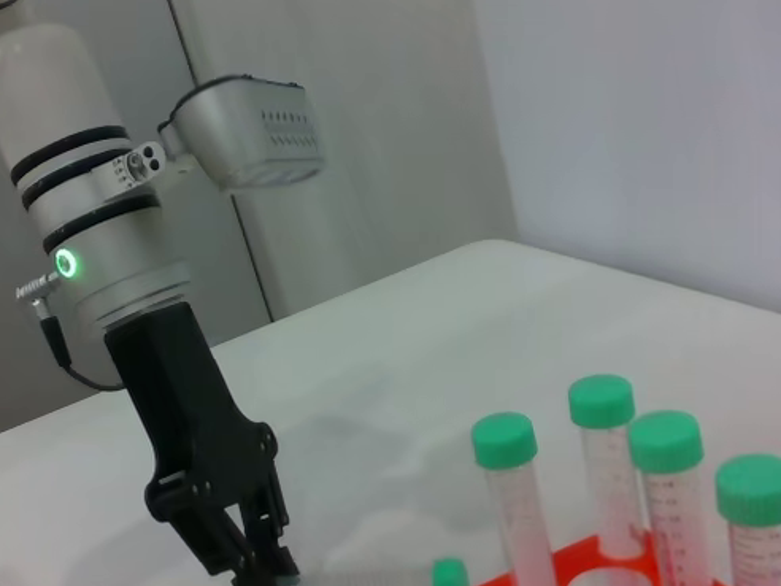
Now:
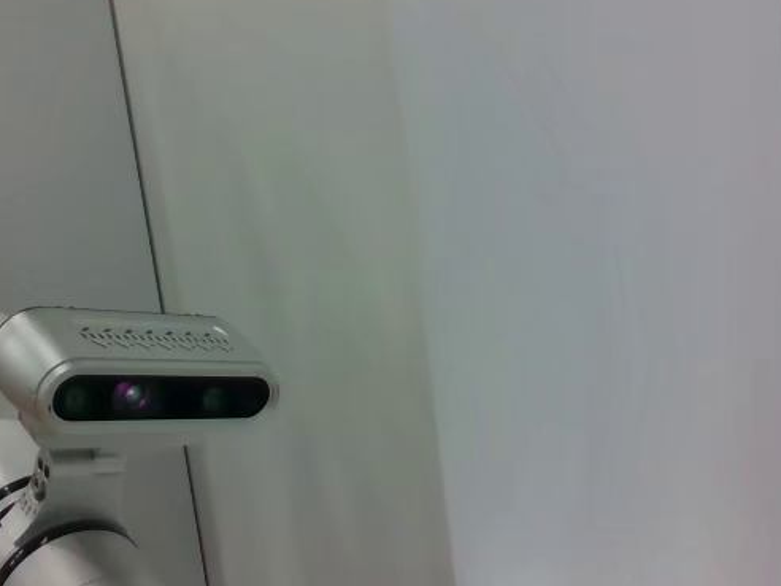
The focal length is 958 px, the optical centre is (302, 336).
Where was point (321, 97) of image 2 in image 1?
out of view
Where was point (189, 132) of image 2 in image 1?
out of view
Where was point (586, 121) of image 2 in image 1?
out of view
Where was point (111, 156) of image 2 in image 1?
out of view
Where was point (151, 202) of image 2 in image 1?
out of view
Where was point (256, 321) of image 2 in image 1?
[278, 15]
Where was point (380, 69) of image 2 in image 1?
out of view
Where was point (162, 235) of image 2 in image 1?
out of view
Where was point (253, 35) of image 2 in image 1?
out of view
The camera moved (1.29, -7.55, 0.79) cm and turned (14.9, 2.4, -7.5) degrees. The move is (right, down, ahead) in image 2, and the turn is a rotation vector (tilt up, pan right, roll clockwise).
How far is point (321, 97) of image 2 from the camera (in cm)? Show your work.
In image 1: out of view, so can't triangulate
Estimated depth: about 115.2 cm
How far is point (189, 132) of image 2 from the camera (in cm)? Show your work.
In image 1: out of view, so can't triangulate
Estimated depth: about 166.5 cm
